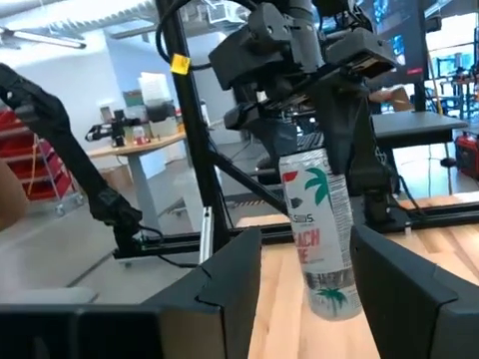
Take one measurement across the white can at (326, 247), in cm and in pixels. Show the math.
Real size ≈ 15.1 cm
Opposite edges: (307, 152), (342, 319)
Size in the image = √((342 - 307)² + (319 - 152)²) = 171 px
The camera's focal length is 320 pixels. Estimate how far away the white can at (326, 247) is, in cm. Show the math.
Distance from the camera = focal length · real size / size in the image = 320 · 15.1 / 171 = 28.3 cm
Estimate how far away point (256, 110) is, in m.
0.326
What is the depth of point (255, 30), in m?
0.246
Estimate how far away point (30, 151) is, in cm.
365.7
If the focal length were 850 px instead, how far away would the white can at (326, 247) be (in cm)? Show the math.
Distance from the camera = focal length · real size / size in the image = 850 · 15.1 / 171 = 75.1 cm
